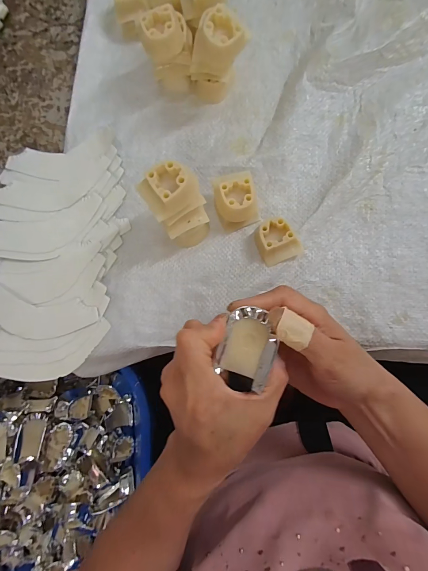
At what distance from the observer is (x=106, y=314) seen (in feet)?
0.957

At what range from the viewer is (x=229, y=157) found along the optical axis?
0.311 metres

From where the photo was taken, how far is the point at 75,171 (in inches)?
12.29

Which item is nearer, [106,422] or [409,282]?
[409,282]

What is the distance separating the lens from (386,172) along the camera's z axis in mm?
303

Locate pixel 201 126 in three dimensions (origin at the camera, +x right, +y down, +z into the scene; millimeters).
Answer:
(-13, -169, 320)

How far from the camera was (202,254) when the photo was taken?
11.80 inches

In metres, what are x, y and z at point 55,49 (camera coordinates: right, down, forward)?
(-0.183, -0.271, 0.345)

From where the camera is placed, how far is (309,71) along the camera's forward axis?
0.306 m

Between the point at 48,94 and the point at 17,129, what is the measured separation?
0.053 metres

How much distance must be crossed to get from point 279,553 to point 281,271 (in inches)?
8.71

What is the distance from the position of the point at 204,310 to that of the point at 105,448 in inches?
11.24

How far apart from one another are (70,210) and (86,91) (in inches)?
5.37

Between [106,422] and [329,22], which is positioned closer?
[329,22]

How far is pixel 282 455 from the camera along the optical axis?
335 millimetres

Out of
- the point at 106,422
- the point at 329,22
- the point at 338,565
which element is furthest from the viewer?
the point at 106,422

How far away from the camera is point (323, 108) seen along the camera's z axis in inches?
12.31

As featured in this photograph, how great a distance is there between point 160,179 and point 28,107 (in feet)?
0.731

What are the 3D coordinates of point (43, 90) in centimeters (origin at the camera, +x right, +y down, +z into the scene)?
(-19.1, -21.9, 33.8)

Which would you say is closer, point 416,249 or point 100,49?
point 416,249

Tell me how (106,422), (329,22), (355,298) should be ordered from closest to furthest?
(355,298)
(329,22)
(106,422)

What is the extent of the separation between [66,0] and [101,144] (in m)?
0.197

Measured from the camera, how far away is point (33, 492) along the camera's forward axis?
0.412 m
